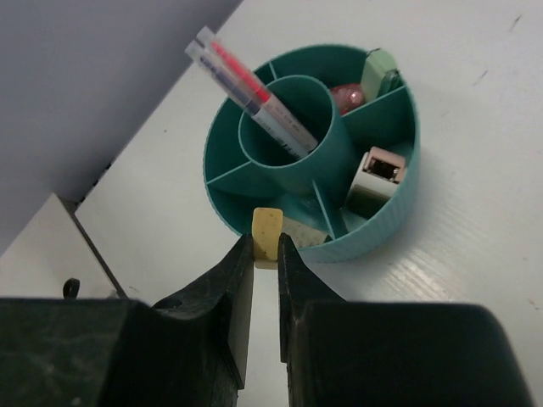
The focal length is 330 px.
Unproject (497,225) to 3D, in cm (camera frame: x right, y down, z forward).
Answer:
(16.0, 1.8, 24.1)

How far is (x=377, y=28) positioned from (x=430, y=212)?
0.651ft

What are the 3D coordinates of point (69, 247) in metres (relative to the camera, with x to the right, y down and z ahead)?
(-0.259, 0.057, 0.407)

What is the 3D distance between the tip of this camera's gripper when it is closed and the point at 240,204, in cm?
11.5

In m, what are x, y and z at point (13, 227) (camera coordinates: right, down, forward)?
(-0.355, 0.036, 0.441)

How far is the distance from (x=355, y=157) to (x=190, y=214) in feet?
0.65

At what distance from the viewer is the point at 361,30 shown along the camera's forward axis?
34.0 centimetres

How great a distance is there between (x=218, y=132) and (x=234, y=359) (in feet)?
0.65

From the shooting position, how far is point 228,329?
0.08 metres

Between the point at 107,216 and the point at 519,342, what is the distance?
421mm

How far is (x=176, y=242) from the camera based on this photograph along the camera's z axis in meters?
0.35

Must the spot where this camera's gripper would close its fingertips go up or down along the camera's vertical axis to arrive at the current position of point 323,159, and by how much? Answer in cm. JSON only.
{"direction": "up", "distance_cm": 4.3}

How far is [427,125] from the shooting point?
28.4 centimetres

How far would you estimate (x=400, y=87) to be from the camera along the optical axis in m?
0.20

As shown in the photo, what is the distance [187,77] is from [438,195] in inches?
13.00

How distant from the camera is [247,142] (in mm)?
211

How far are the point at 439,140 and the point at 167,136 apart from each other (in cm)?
30.1

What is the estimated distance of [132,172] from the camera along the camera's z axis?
41.1 centimetres

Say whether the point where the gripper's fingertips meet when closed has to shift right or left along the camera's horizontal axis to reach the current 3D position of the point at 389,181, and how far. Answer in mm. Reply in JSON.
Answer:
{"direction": "right", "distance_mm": 69}

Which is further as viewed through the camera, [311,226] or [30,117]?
[30,117]

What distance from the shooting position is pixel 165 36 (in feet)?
1.40

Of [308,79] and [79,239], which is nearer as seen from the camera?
[308,79]

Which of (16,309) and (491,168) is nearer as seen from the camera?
(16,309)

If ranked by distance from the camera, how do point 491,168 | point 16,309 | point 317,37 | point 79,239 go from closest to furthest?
point 16,309 → point 491,168 → point 317,37 → point 79,239

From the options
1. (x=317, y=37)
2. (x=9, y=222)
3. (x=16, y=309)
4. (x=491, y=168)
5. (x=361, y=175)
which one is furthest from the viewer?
(x=9, y=222)

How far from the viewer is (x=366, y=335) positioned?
0.104ft

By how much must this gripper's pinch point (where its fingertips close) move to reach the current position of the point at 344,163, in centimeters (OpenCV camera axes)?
(4.8, -4.3, 6.5)
